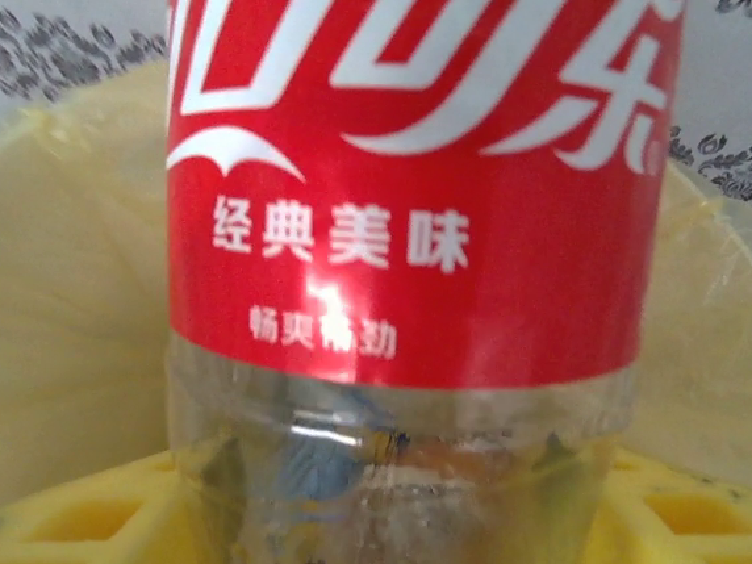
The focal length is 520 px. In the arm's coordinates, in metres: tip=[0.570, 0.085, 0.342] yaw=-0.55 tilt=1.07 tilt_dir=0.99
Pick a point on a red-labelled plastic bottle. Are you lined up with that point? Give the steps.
Red-labelled plastic bottle: at (418, 184)
Where the gripper would land if it went straight down: (394, 463)
Error right in the picture ≈ 0.000 m
Error up in the picture ≈ 0.015 m
Picture right, in the arm's axes = (cos(yaw), sin(yaw)) = (cos(-0.55), sin(-0.55)) = (0.853, -0.523)
Picture up, in the arm's axes = (-sin(yaw), cos(yaw)) = (0.523, 0.853)
Move = error right × picture right + error up × picture up = 0.000 × (0.853, -0.523) + 0.015 × (0.523, 0.853) = (0.008, 0.013) m
Target = tip + move = (0.570, 0.085) + (0.008, 0.013) = (0.578, 0.098) m
Length of the move = √(0.008² + 0.013²) = 0.015 m
Lined up (within 0.02 m)? 0.015 < 0.02, so yes
